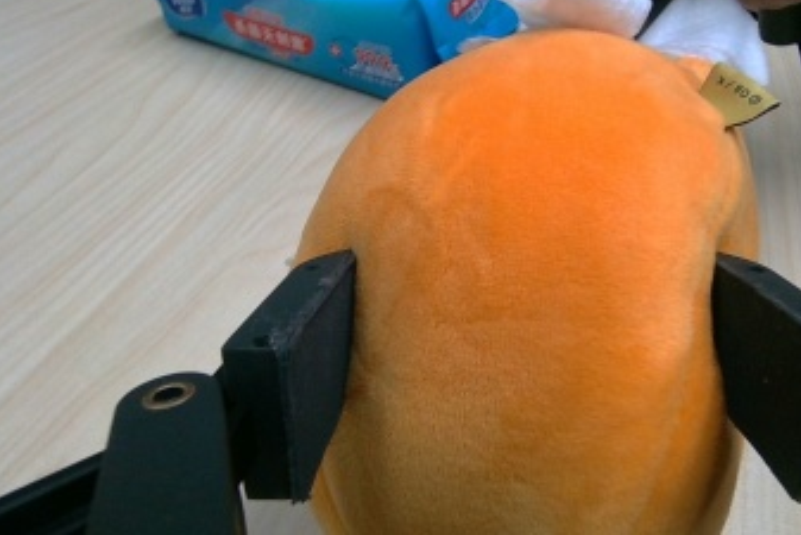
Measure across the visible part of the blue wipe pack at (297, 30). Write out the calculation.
Physical span ≈ 20.3 cm
Edges: (179, 30), (512, 30)
Span in the image = 512 - 179 = 333 px
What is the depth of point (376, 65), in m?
0.270
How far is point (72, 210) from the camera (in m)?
0.222
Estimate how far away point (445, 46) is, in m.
0.260
